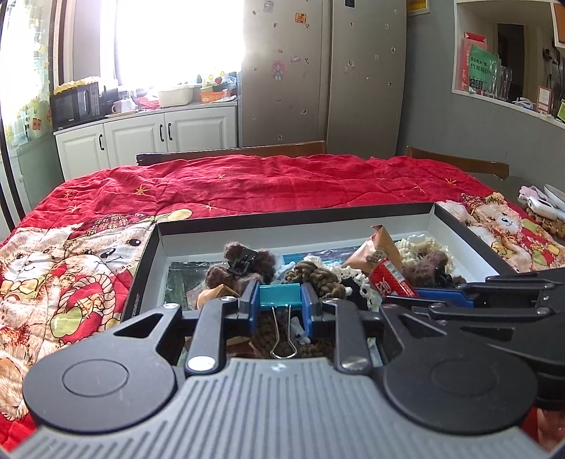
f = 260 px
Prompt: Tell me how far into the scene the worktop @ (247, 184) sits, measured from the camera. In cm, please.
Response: Approx. 38.9cm.

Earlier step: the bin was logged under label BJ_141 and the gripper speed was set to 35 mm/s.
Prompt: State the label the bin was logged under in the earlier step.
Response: The bin was logged under label BJ_141.

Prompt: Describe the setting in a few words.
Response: A home kitchen or dining area

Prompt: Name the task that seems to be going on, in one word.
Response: Sorting

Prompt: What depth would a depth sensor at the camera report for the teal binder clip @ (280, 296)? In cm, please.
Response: Approx. 13.7cm.

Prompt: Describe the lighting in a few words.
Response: Bright daylight, with an overexposed window

